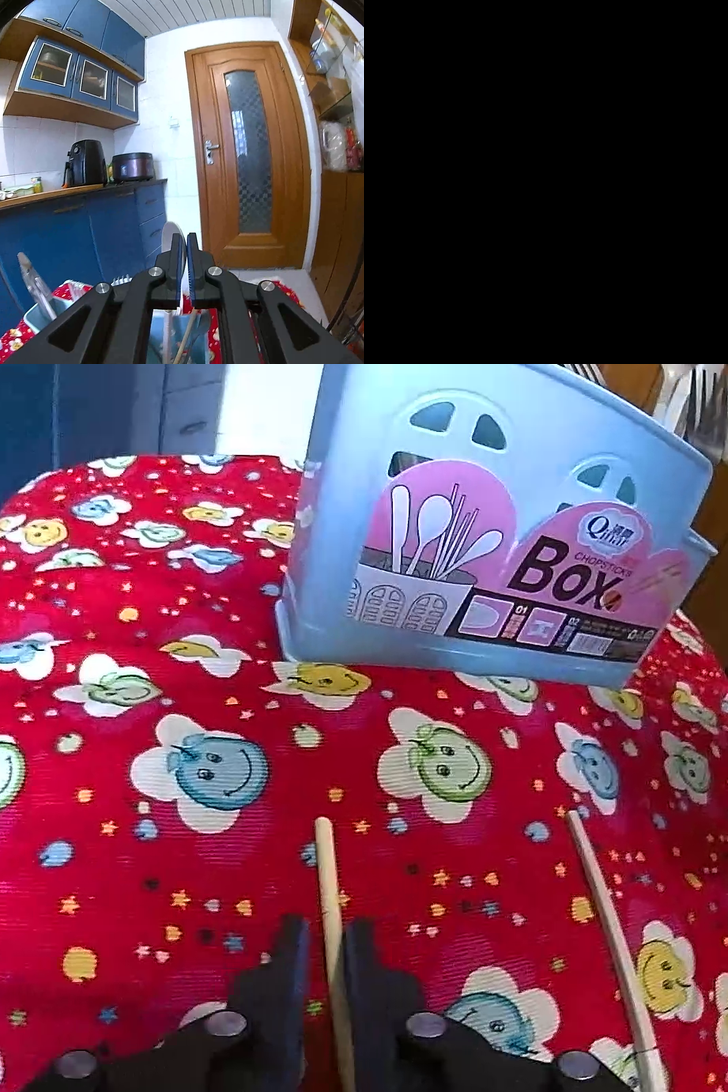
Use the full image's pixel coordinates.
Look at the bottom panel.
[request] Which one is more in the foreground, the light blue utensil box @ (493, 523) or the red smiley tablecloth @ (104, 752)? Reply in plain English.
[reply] The red smiley tablecloth, I think.
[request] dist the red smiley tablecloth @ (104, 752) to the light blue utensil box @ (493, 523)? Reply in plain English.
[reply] 5.6 inches
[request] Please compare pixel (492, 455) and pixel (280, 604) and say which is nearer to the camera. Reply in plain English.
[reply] Going with pixel (492, 455).
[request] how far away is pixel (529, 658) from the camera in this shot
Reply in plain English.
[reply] Estimated at 8.1 inches.
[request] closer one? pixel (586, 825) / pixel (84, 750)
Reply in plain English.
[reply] Pixel (84, 750) is closer to the camera.
